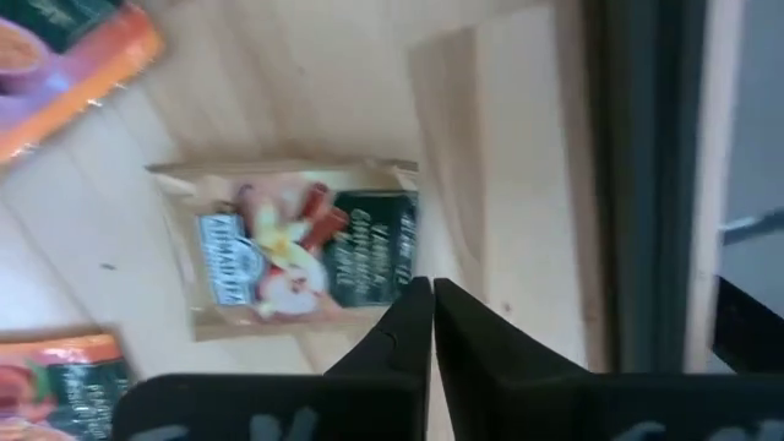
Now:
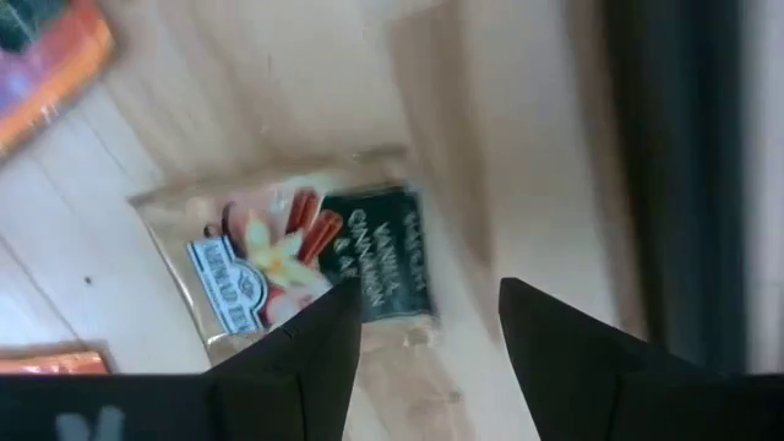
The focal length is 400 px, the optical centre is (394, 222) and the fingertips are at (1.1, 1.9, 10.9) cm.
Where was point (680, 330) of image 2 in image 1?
[634, 324]
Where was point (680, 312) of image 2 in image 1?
[634, 310]
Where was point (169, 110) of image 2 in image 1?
[200, 105]
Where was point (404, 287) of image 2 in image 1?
[387, 280]
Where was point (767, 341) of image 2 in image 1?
[694, 336]
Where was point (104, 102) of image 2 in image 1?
[139, 96]
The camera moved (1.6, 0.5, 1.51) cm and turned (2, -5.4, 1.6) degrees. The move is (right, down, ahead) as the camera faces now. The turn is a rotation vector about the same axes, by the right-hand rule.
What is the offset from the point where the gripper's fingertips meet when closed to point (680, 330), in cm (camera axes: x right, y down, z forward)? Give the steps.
Match in image 1: (634, 324)
Lens distortion: small
Without the rotation = (634, 324) rotated by (-2, 5.4, -1.6) degrees = (695, 338)
Shift in x = 695 - 680 = 15 px
Pixels from centre = 695 - 394 = 301 px
Depth = (focal length · move right - pixels from centre · move ahead) / shift = (400 · 1.6 - 301 · 1.51) / 15 = (640 - 454.51) / 15 = 185.49 / 15 = 12.4 cm
Right of the camera = (x - centre x) · depth / focal length = (680 - 394) · 12.4 / 400 = 8.9 cm
Down from the camera = (y - centre y) · depth / focal length = (330 - 222) · 12.4 / 400 = 3.3 cm
Offset = (right, down, depth) - fingertips = (8.9, 3.3, 12.4) - (1.1, 1.9, 10.9) = (7.8, 1.4, 1.5) cm
Between the fingers? no
